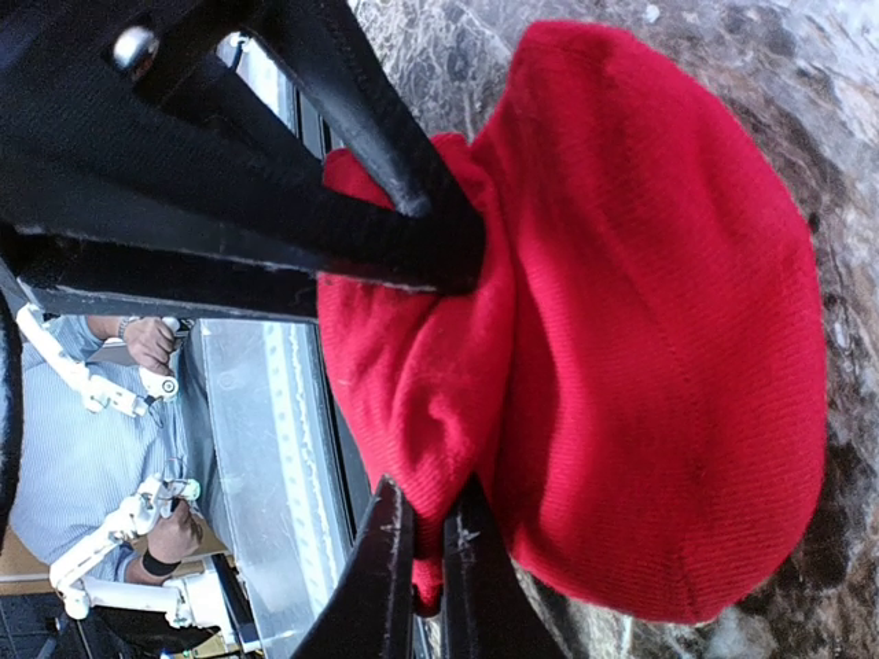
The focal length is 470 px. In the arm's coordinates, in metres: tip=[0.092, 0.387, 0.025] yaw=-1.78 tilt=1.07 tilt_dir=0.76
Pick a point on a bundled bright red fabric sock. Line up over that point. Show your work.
Bundled bright red fabric sock: pixel (624, 380)
Going straight down, the gripper lands at: (503, 477)
Offset right in the image ~ 0.030 m
Offset up in the image ~ 0.025 m
Image right, in the arm's axes = (cos(yaw), sin(yaw)) = (cos(-1.78), sin(-1.78)) = (-0.208, -0.978)
Image up, in the arm's axes = (-sin(yaw), cos(yaw)) = (0.978, -0.208)
Move = offset right * image right + offset up * image up = 0.030 * (-0.208, -0.978) + 0.025 * (0.978, -0.208) = (0.018, -0.035) m
Target = tip + move = (0.092, 0.387) + (0.018, -0.035) = (0.110, 0.352) m
Distance to move = sqrt(0.018**2 + (-0.035)**2) = 0.039 m
Lined up to begin with (within 0.02 m)? 0.039 >= 0.02, so no
